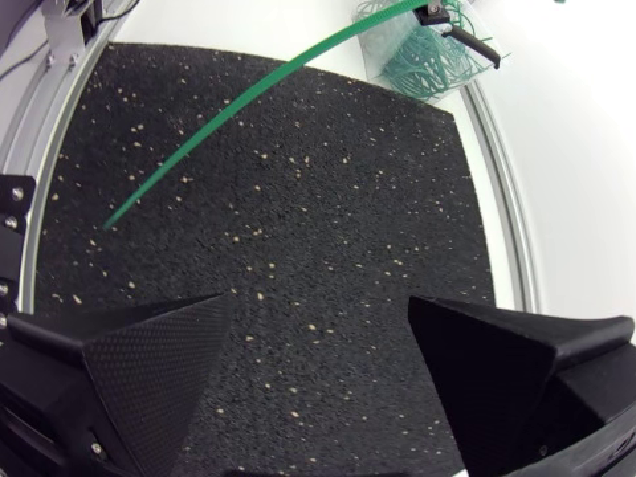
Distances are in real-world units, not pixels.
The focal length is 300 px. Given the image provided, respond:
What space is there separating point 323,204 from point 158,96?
0.773ft

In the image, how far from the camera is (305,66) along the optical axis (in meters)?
0.380

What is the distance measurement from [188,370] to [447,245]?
0.378m

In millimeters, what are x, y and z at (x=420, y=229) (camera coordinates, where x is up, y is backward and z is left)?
(10, -378, -134)

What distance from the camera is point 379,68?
40.4 centimetres

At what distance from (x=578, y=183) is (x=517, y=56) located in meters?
0.307

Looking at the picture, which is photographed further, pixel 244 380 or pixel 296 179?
pixel 296 179

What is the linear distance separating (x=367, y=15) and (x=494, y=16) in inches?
13.94

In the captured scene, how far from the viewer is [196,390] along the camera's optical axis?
0.090 meters

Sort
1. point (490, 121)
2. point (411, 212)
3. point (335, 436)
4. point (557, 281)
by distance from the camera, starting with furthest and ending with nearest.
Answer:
point (490, 121) → point (557, 281) → point (411, 212) → point (335, 436)

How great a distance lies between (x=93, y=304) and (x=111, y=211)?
9.1 cm

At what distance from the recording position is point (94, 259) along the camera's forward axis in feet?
0.738

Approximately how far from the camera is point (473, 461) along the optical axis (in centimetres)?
6.4

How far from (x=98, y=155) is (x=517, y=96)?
70.9 cm

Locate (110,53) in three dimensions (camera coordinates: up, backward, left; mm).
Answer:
(238, -270, 277)

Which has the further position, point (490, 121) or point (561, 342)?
point (490, 121)

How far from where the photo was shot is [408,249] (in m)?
0.362

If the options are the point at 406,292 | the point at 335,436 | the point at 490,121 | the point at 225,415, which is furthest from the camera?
the point at 490,121

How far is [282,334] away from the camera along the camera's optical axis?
27.8 centimetres

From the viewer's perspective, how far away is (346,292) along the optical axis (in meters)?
0.315

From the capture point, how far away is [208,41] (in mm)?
346

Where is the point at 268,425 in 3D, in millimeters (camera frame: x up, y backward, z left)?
(-181, -247, 48)

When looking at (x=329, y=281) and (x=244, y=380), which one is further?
(x=329, y=281)
